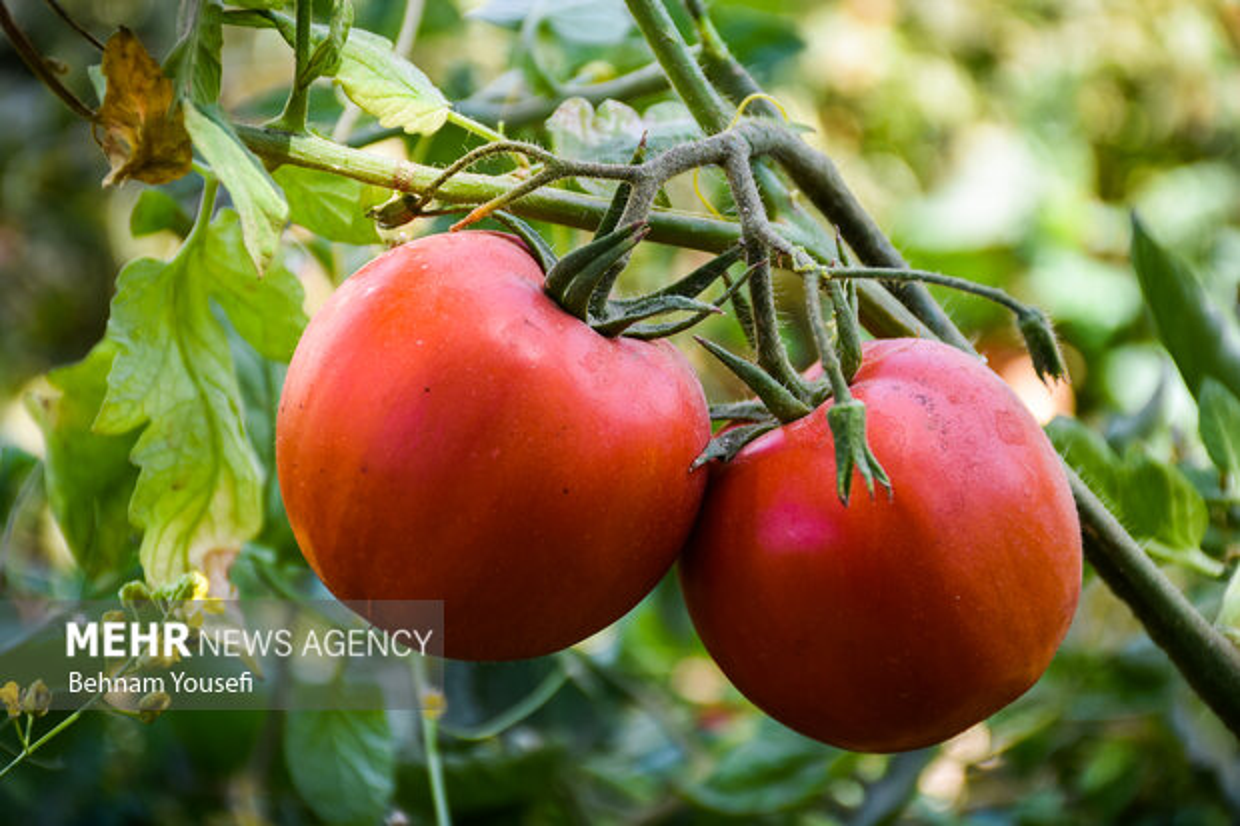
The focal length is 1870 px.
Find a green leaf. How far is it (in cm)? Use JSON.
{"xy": [191, 395], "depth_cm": 40.2}
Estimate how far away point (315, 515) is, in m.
0.35
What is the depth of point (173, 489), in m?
0.41
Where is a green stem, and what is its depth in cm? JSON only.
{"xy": [929, 279], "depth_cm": 34.8}
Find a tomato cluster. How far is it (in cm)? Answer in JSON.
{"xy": [613, 503], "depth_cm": 34.4}
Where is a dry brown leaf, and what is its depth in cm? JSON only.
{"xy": [141, 117], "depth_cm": 34.3}
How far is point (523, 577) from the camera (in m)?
0.34
